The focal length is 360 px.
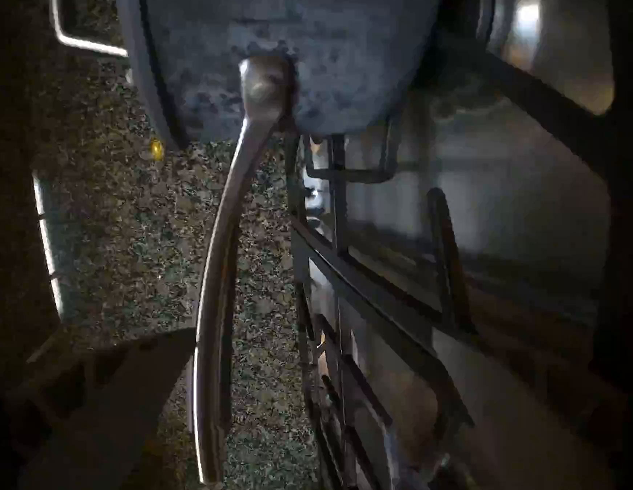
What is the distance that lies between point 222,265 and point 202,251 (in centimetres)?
44.6

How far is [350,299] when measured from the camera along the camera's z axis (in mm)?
259

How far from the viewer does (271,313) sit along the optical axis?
1.985ft

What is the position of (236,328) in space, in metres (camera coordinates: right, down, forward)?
(-0.136, 0.143, 0.596)

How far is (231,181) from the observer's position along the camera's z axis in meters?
0.134

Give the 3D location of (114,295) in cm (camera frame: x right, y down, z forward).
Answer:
(-32.2, 8.2, 53.9)

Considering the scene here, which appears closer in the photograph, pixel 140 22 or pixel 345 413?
pixel 140 22

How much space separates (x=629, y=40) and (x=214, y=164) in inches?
21.05

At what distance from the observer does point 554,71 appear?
0.296ft

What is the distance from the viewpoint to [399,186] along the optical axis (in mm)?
194

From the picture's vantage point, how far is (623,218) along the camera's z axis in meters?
0.065

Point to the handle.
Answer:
[216,284]

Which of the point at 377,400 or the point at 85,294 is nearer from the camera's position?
the point at 377,400

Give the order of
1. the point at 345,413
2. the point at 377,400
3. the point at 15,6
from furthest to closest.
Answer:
the point at 15,6 → the point at 345,413 → the point at 377,400

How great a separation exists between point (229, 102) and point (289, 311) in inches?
20.46

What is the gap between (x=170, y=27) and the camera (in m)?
0.092

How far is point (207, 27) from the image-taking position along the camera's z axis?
0.095 m

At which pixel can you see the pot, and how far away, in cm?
(292, 7), 9.6 cm

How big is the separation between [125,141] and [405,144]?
18.49 inches
